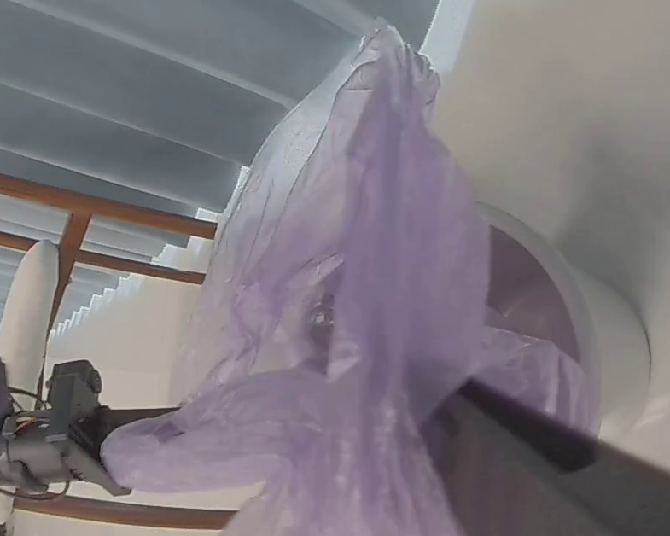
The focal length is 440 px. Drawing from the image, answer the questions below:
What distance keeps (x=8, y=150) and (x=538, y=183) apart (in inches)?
34.80

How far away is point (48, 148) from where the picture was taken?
0.718 m

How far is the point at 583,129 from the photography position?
0.449 metres

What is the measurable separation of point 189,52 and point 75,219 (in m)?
0.299

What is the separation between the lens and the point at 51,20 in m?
0.505

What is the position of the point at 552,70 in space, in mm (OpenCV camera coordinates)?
(261, -206, 472)

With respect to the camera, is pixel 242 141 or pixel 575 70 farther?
pixel 242 141

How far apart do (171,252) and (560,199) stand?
1.004m

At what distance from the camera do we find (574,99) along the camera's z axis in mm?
455

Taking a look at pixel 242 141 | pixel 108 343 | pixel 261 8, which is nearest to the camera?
pixel 261 8

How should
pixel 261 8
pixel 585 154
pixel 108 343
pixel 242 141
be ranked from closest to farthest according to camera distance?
pixel 585 154 → pixel 261 8 → pixel 242 141 → pixel 108 343

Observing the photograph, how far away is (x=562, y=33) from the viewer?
461 mm

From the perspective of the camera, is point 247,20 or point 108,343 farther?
point 108,343

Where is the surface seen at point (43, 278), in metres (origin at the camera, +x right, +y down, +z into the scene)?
(-0.371, 0.032, 0.500)

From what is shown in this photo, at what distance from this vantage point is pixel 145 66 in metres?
0.628

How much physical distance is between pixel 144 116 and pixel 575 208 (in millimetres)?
653

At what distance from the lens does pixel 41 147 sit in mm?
708

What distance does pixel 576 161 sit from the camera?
45.6cm

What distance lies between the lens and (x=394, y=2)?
1.866ft

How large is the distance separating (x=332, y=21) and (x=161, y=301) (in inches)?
38.91

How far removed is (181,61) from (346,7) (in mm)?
256

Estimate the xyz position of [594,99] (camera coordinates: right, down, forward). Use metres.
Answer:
(0.285, -0.157, 0.438)
